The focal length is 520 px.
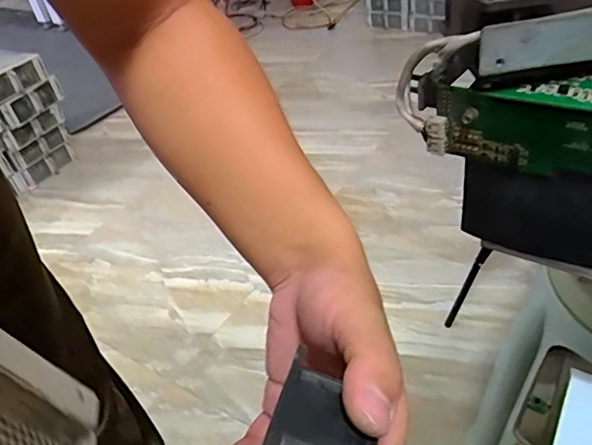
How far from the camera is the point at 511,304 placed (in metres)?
1.19

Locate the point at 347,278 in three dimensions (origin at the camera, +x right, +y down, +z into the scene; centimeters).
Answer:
(2.6, 2.8, 26.1)

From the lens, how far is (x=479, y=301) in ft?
3.96

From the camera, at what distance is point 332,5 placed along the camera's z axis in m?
2.73

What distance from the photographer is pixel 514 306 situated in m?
1.18

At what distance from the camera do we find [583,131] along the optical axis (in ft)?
0.78

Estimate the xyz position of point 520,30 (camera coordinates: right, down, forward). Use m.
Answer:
(0.102, -0.088, 0.230)

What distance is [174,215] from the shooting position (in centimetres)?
166.9

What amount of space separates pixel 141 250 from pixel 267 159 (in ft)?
4.27

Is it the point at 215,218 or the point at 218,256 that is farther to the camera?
the point at 218,256

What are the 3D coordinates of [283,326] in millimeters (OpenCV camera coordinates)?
(-7, 57, 287)

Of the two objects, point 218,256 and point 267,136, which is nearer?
point 267,136

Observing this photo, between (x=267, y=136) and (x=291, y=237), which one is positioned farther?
(x=267, y=136)

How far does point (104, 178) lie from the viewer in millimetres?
1891

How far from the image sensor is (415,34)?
2.41 m

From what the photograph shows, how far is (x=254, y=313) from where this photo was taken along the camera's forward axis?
1.29 meters

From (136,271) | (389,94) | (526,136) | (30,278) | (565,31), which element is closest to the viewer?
(565,31)

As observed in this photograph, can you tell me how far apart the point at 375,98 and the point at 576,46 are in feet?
6.29

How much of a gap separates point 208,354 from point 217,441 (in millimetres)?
213

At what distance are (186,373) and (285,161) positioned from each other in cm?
95.9

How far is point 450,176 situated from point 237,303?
718mm

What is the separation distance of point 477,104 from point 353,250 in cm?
10.1

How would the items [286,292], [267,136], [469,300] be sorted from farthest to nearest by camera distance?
[469,300]
[267,136]
[286,292]
